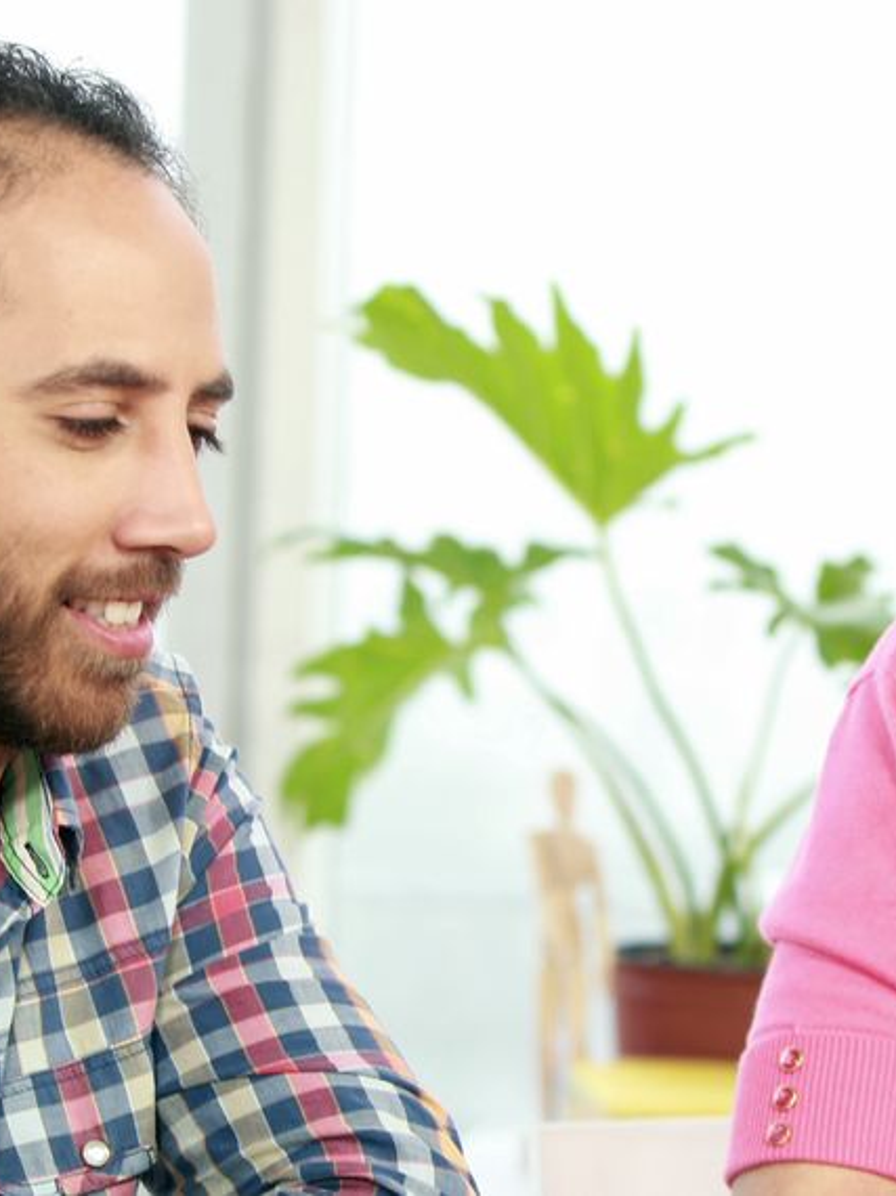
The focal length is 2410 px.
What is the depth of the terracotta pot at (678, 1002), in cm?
293.9
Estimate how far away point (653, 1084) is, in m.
2.838
